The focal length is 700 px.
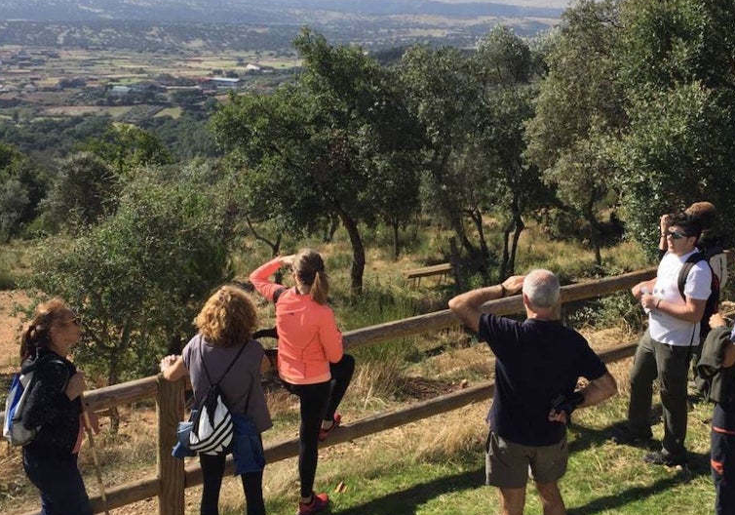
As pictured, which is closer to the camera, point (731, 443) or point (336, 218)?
point (731, 443)

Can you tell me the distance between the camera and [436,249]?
91.0 feet

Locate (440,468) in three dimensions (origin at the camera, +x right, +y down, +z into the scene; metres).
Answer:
(0.58, 1.65, 5.62)

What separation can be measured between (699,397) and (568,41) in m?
11.7

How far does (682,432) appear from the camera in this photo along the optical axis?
17.4 ft

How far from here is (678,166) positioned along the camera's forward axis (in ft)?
29.5

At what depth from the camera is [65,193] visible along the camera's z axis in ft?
119

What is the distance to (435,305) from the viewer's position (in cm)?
1835

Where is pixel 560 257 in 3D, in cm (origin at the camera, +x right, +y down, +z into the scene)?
(677, -3, 2421)

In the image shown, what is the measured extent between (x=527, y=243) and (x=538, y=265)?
12.9 ft

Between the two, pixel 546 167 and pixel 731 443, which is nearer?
pixel 731 443

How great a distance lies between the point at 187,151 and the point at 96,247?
53.7 metres

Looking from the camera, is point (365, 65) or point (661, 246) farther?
point (365, 65)

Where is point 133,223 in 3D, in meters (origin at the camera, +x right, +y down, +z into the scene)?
(-4.19, -0.62, 12.81)

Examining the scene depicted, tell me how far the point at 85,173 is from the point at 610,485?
35.9 m

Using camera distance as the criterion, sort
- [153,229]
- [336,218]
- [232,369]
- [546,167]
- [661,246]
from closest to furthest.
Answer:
[232,369], [661,246], [153,229], [546,167], [336,218]

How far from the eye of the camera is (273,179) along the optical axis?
1982cm

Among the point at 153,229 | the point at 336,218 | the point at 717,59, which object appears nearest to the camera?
the point at 717,59

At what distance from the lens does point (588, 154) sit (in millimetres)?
14920

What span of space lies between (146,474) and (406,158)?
1417 centimetres

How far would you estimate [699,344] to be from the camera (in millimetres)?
5007

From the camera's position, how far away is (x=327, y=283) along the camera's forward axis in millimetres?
4565

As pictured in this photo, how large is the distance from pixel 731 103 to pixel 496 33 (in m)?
16.4
